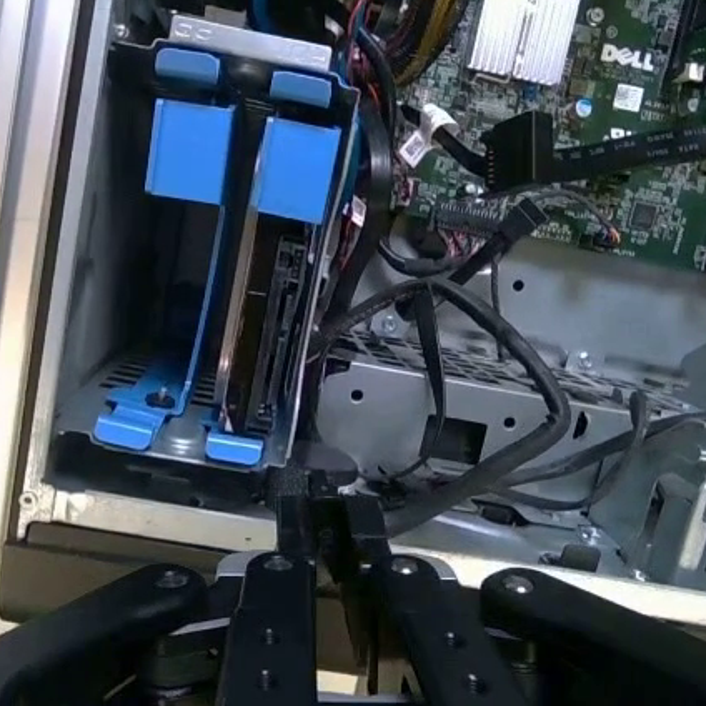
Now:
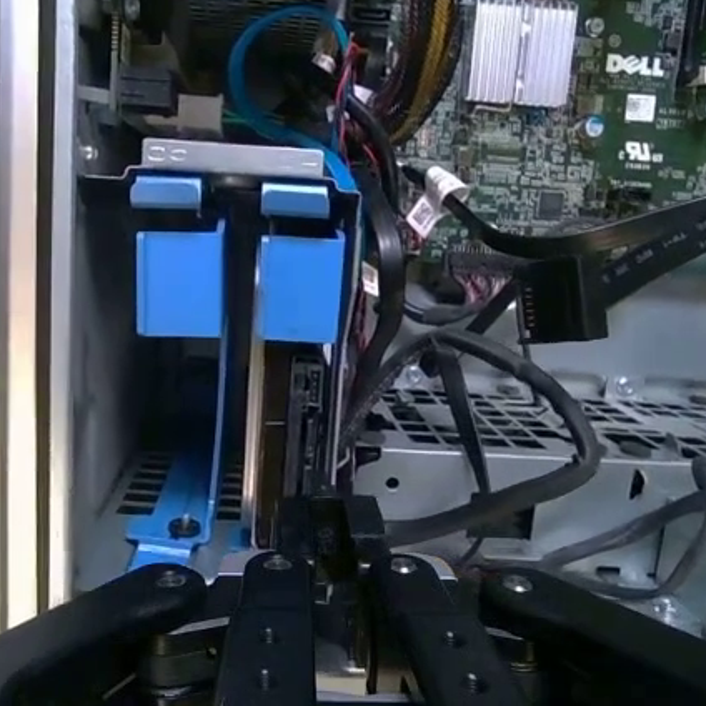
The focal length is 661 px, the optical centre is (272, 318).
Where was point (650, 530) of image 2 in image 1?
[587, 463]
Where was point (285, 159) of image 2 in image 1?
[297, 51]
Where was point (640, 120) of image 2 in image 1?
[627, 109]
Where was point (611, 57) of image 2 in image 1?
[607, 47]
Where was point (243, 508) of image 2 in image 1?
[217, 383]
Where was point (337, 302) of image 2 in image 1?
[326, 185]
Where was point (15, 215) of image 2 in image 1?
[34, 124]
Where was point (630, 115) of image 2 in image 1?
[618, 103]
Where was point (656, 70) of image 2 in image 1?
[647, 65]
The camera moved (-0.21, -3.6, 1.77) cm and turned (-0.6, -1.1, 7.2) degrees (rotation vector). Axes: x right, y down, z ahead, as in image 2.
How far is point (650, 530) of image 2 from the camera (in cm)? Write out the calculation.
Match in image 1: (587, 463)
Lens distortion: small
With the camera's turn undone = (587, 463) rotated by (0.6, 1.1, -7.2) degrees = (618, 415)
Shift in y = 415 - 530 = -115 px
Pixels from centre = 415 - 318 = 97 px
Depth = (focal length * move down - pixels from centre * move ahead) / shift = (661 * (-3.6) - 97 * 1.77) / (-115) = (-2379.6 - 171.69) / (-115) = -2551.29 / (-115) = 22.2 cm
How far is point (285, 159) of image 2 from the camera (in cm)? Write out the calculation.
Match in image 1: (297, 51)
Lens distortion: small
With the camera's turn undone = (297, 51) rotated by (0.6, 1.1, -7.2) degrees = (276, 41)
Shift in y = 41 - 159 = -118 px
Pixels from centre = 41 - 318 = -277 px
Depth = (focal length * move down - pixels from centre * move ahead) / shift = (661 * (-3.6) - (-277) * 1.77) / (-118) = (-2379.6 - (-490.29)) / (-118) = -1889.31 / (-118) = 16.0 cm
